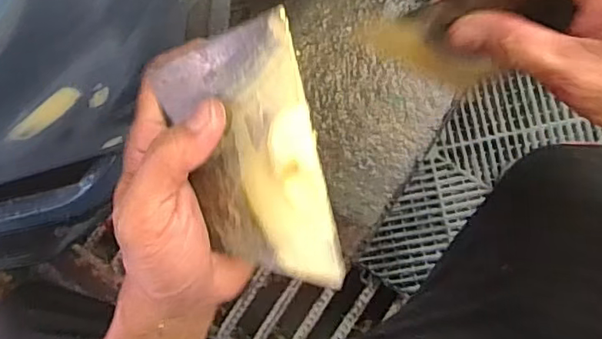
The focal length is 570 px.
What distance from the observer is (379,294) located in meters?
0.863

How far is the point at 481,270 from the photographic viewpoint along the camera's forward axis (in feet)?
1.427

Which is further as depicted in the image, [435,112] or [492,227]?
[435,112]

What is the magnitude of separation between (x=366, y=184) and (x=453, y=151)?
139 mm

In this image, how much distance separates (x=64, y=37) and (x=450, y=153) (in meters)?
0.667

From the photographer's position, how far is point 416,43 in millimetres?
309

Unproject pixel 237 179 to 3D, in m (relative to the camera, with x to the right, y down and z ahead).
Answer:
(-0.031, 0.004, 0.278)

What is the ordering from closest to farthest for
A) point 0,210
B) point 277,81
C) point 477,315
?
point 277,81 < point 477,315 < point 0,210

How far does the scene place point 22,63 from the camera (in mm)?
284

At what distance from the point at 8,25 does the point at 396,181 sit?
0.679 metres

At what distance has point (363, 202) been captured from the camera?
870mm

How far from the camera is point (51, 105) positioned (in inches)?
13.35

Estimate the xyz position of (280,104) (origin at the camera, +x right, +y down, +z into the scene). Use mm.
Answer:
(-9, -29, 246)

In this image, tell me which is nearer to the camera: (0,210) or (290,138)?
(290,138)

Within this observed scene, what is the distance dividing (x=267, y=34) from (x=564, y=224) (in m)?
0.257

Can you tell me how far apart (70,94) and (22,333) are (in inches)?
15.23

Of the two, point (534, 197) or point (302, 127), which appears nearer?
point (302, 127)

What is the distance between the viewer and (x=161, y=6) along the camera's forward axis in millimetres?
349

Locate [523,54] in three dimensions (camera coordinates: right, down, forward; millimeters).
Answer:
(111, -58, 284)

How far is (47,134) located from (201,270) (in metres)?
0.159

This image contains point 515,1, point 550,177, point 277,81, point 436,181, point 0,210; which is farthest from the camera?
point 436,181

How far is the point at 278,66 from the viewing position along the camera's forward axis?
9.44 inches

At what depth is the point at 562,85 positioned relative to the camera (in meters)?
0.279
